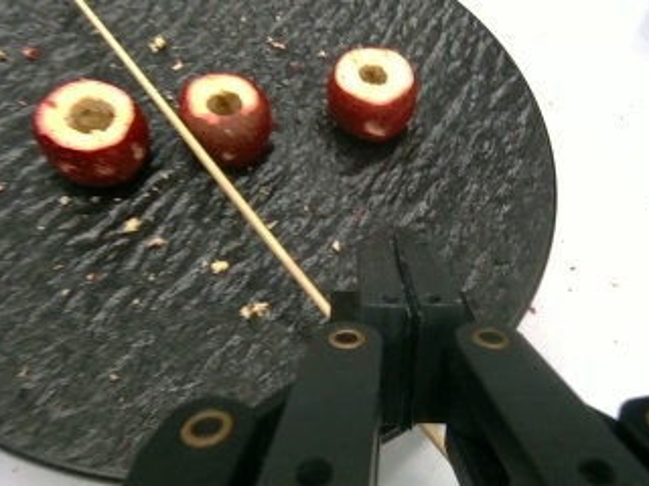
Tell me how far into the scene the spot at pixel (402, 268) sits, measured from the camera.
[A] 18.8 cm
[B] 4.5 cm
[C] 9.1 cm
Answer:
[C] 9.1 cm
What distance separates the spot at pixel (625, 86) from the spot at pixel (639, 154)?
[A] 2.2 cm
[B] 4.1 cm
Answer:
[B] 4.1 cm
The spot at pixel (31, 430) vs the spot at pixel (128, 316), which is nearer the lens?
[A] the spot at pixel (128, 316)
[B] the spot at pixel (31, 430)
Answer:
[B] the spot at pixel (31, 430)
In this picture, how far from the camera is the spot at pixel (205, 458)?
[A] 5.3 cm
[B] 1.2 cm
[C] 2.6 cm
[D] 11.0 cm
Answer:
[A] 5.3 cm
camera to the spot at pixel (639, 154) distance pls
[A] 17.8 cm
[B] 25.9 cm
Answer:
[A] 17.8 cm
